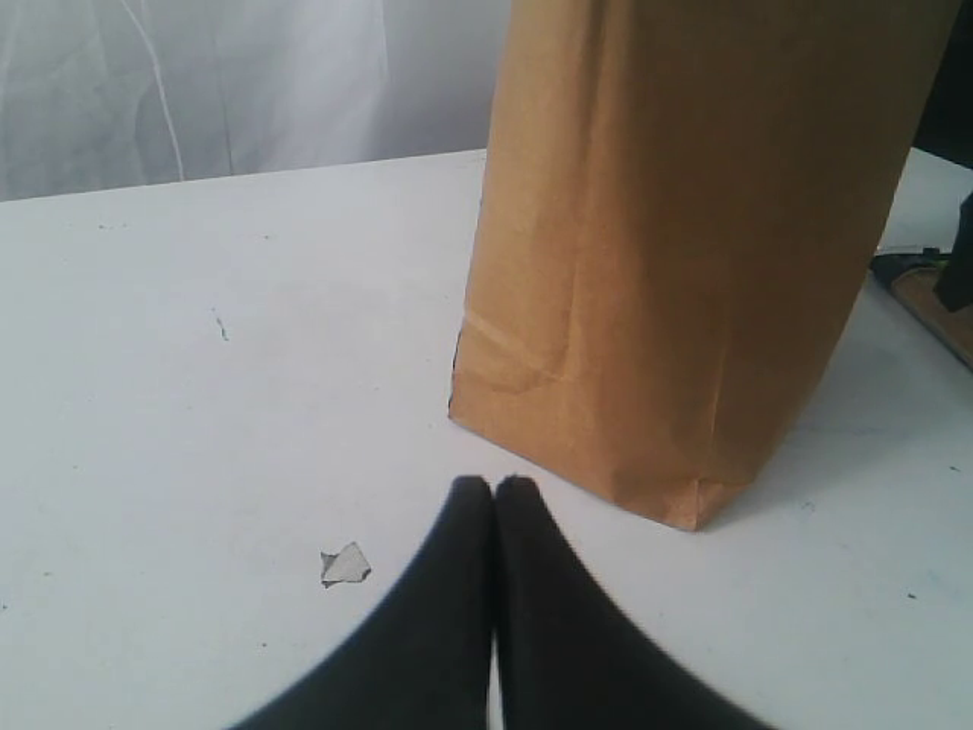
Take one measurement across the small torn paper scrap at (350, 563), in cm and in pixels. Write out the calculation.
Actual span ≈ 1.9 cm
Edges: (321, 573), (366, 559)
Apparent span = √((366 - 321)² + (573 - 559)²) = 47 px
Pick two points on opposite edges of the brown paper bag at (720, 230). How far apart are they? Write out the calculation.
Actual span ≈ 15.6 cm
Edges: (488, 151), (862, 279)
Apparent span = √((862 - 488)² + (279 - 151)²) = 395 px
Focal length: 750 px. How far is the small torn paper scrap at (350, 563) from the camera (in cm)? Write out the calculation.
Depth = focal length × actual span / apparent span = 750 × 1.9 / 47 = 30.3 cm
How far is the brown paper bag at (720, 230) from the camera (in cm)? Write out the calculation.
Depth = focal length × actual span / apparent span = 750 × 15.6 / 395 = 29.6 cm
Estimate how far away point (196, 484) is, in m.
0.35
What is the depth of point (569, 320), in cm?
30.8
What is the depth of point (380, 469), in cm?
36.6
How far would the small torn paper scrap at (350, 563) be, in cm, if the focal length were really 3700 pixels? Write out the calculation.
Depth = focal length × actual span / apparent span = 3700 × 1.9 / 47 = 149.6 cm
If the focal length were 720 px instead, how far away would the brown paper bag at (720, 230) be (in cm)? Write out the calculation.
Depth = focal length × actual span / apparent span = 720 × 15.6 / 395 = 28.4 cm
